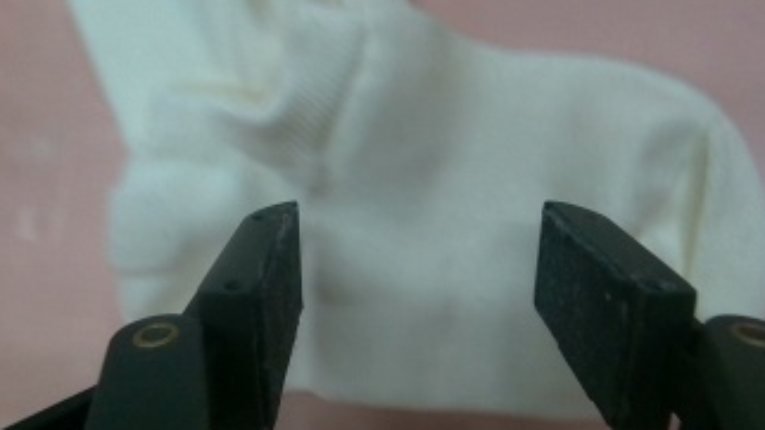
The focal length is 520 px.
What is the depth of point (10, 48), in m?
0.148
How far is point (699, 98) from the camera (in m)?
0.115
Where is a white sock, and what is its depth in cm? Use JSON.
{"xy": [298, 91], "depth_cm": 10.0}
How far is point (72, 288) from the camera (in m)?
0.134
